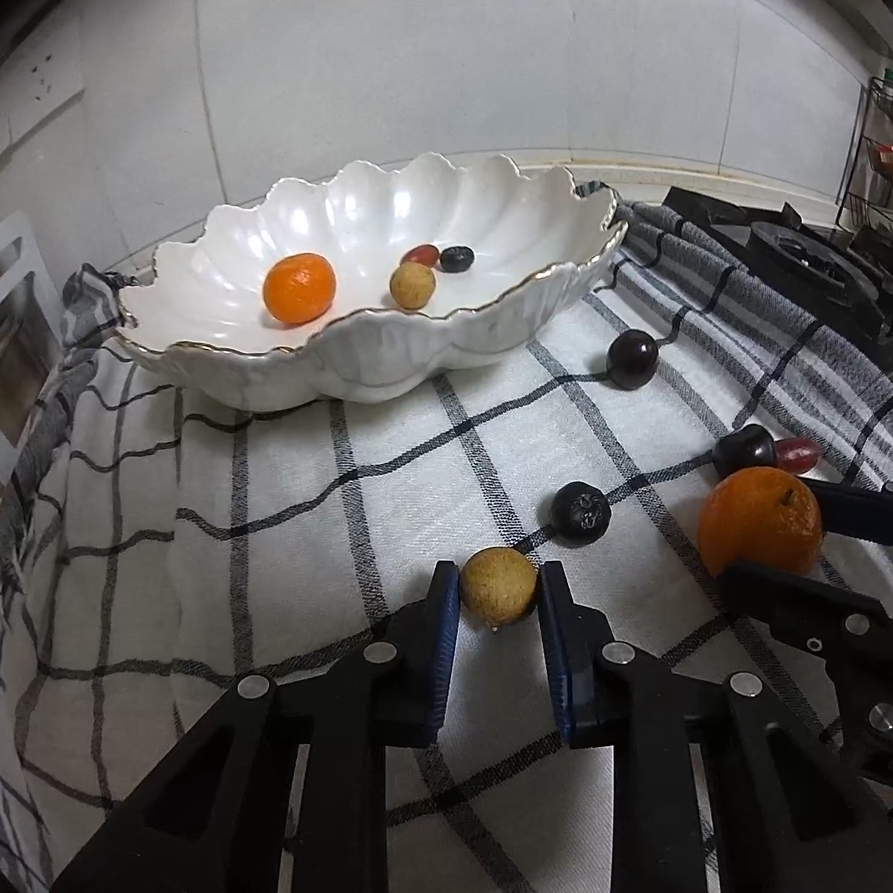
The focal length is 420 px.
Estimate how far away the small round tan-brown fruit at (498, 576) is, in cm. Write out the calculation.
Physical span ≈ 2.2 cm
Opposite edges: (498, 547), (498, 625)
Span in pixels = 625 - 547 = 78 px
Distance = focal length × physical span / span in pixels = 420 × 2.2 / 78 = 11.8 cm
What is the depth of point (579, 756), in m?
0.100
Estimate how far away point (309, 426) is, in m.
0.176
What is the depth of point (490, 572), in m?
0.111
